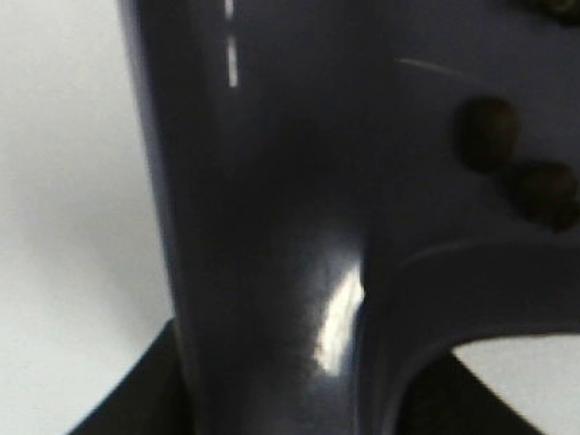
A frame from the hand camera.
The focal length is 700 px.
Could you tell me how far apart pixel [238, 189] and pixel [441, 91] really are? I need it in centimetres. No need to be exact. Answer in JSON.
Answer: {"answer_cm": 4}
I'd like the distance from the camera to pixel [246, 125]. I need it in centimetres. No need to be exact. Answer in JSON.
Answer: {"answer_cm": 13}
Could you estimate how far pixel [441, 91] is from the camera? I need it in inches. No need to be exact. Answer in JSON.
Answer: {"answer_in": 5}
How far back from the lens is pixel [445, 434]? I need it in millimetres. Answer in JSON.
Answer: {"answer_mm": 82}
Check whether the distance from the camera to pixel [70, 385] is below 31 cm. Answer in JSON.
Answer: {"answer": true}
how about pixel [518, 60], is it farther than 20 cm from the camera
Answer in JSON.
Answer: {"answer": false}
